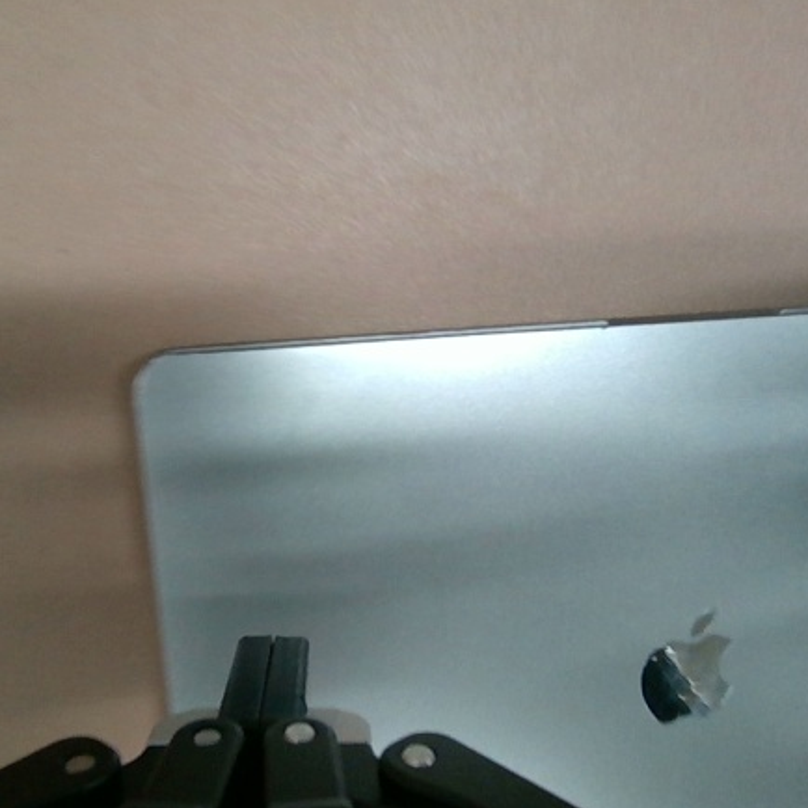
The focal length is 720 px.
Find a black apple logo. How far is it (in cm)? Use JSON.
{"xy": [686, 671], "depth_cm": 22.6}
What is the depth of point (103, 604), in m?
0.194
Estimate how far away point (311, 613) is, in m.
0.199
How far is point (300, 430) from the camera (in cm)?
18.6
